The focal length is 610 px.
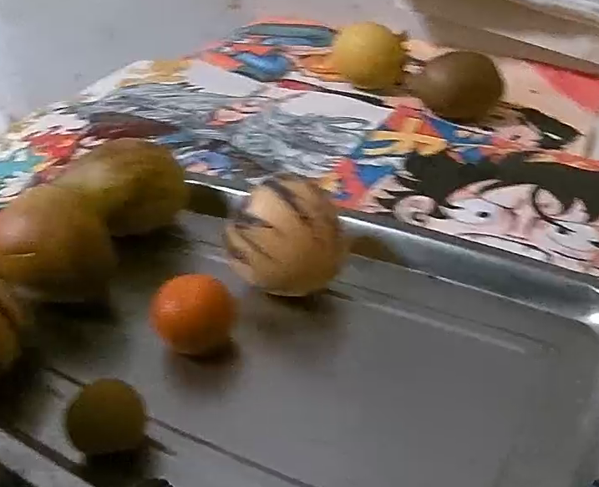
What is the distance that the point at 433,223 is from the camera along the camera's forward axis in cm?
33.5

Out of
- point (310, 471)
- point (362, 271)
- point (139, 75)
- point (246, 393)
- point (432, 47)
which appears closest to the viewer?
point (310, 471)

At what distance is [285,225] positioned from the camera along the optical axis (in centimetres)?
25.5

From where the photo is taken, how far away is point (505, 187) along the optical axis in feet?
1.18

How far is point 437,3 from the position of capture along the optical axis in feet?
1.74

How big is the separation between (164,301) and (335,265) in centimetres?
7.3

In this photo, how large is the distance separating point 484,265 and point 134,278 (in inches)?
6.62

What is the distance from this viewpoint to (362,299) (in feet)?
0.92

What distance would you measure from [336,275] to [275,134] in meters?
0.18

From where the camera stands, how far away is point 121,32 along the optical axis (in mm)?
786

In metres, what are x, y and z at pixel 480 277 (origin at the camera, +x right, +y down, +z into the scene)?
(0.084, 0.015, 0.282)

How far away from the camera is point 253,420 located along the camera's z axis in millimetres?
224

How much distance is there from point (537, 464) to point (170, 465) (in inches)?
5.16

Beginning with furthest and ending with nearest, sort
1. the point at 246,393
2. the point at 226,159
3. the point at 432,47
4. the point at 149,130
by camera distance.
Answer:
the point at 432,47
the point at 149,130
the point at 226,159
the point at 246,393

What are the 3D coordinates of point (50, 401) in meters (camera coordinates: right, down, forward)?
(-0.103, 0.061, 0.236)

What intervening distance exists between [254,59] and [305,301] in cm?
34.3

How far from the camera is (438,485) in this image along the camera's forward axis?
195 mm

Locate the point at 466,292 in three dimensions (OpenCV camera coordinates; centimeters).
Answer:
(7.7, 2.2, 28.0)

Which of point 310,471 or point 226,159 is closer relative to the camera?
point 310,471

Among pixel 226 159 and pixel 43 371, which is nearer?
pixel 43 371

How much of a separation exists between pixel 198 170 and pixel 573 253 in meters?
0.22

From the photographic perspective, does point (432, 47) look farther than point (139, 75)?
Yes

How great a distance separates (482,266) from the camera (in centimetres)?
28.3
